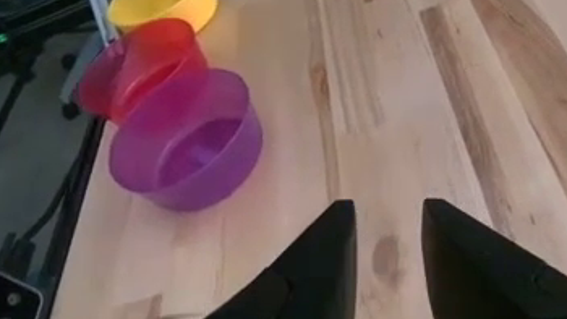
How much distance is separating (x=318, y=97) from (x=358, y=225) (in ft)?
0.438

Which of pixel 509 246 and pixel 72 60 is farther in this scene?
pixel 72 60

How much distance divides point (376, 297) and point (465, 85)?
170 mm

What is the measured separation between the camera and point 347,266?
81mm

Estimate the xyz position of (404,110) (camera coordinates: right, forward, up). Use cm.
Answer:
(9.0, 38.4, 3.6)

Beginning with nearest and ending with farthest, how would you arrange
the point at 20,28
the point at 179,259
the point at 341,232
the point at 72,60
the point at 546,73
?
1. the point at 341,232
2. the point at 546,73
3. the point at 179,259
4. the point at 20,28
5. the point at 72,60

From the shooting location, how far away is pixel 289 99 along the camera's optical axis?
1.468 ft

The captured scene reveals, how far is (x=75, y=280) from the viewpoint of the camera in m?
0.423

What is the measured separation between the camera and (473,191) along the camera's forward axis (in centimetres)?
31.8

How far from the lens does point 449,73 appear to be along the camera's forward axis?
38.7 cm

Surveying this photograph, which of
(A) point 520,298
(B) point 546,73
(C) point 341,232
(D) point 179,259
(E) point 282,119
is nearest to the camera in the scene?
(A) point 520,298

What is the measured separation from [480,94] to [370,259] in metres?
0.144

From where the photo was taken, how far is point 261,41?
52.1cm

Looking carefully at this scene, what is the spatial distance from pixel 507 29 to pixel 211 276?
0.937 ft

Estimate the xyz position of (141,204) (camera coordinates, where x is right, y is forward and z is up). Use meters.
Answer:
(-0.113, 0.445, -0.036)

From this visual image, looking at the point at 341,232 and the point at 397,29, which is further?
the point at 397,29

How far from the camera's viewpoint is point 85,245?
0.444m

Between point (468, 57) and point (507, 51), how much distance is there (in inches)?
1.14

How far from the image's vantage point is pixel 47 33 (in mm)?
741

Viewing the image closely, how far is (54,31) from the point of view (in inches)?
28.99

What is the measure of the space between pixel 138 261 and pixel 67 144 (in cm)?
204.1

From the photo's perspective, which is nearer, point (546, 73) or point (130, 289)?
point (546, 73)

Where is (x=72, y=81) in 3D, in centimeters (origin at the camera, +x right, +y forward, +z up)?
(-98.8, 260.0, 37.2)
